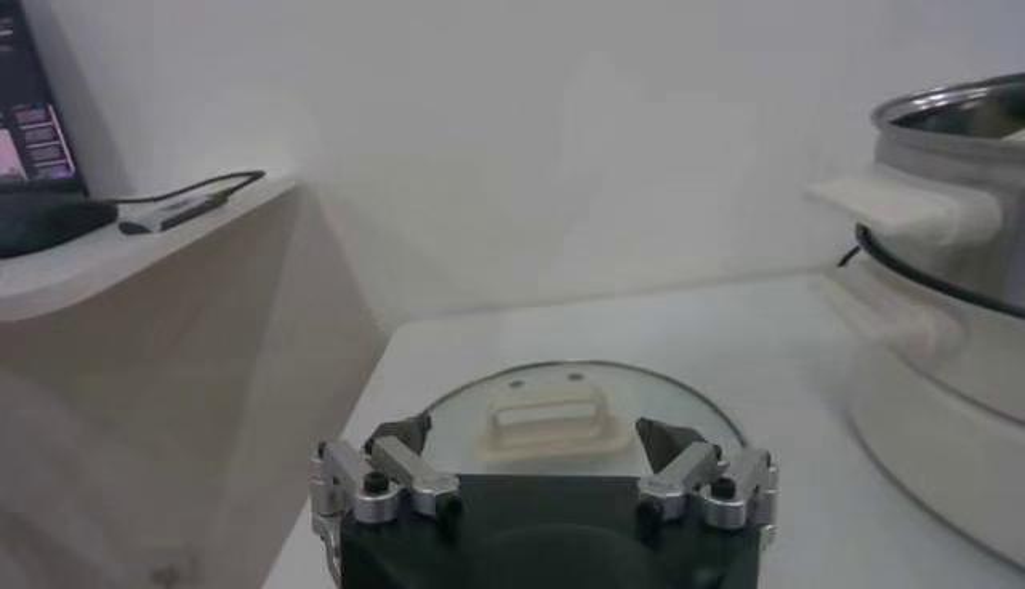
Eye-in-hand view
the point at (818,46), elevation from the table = 24.1 cm
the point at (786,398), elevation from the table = 0.0 cm
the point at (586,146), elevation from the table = 17.7 cm
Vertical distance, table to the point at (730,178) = 12.0 cm
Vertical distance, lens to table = 28.5 cm
